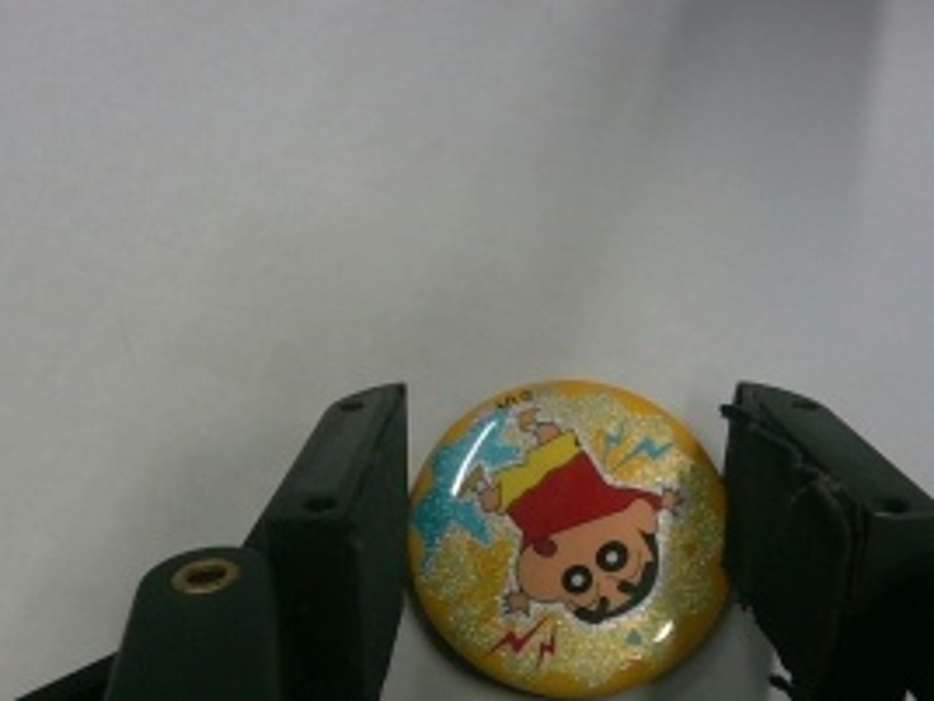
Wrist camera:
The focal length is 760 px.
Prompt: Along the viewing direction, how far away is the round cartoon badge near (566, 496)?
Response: 92 millimetres

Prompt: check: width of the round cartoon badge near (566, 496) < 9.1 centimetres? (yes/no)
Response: Yes

